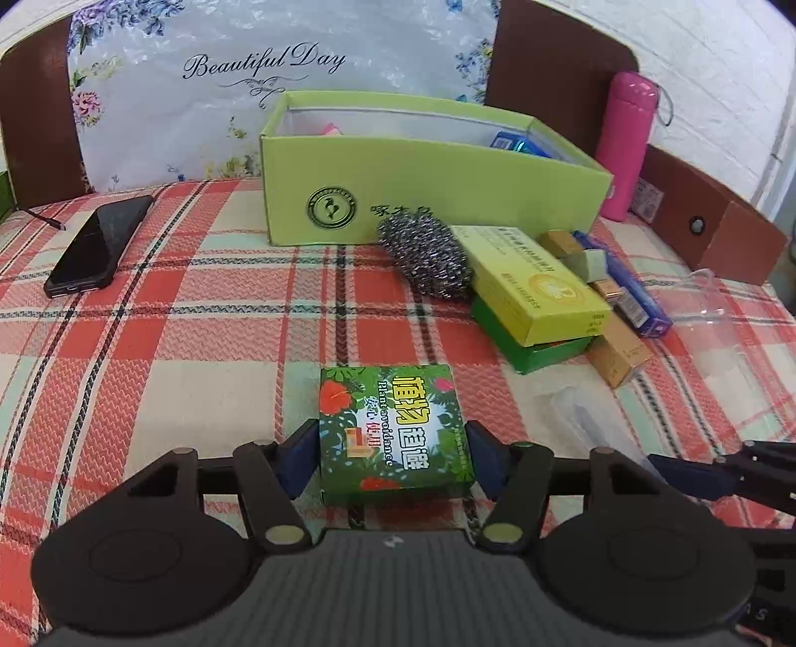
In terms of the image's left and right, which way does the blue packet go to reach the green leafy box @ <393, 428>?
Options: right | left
left
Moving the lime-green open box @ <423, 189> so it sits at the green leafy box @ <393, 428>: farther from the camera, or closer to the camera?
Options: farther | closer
closer
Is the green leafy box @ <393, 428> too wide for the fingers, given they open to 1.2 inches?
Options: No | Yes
Yes
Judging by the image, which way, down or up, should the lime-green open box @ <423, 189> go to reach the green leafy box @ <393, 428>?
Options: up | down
down
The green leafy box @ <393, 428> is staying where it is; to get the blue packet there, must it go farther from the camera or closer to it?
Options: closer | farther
closer
